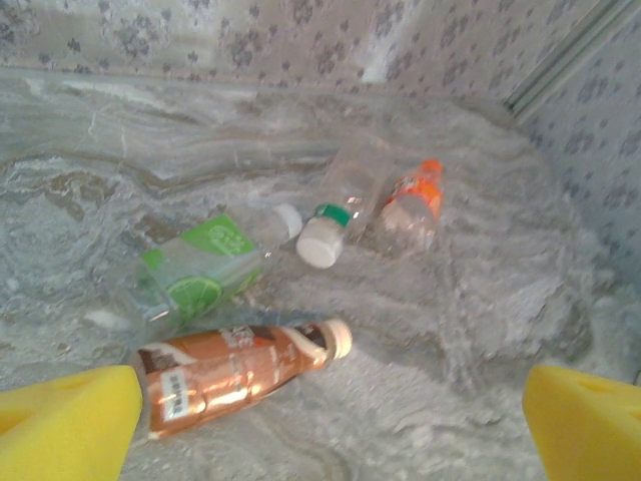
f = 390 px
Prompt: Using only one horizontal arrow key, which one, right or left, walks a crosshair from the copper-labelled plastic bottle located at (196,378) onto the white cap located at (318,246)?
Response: right

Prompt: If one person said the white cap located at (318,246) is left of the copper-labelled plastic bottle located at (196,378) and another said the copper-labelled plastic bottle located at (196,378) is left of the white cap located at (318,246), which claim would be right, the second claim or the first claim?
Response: the second claim

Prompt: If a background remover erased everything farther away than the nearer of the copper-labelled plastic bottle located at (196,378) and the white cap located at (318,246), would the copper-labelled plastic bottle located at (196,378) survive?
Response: yes

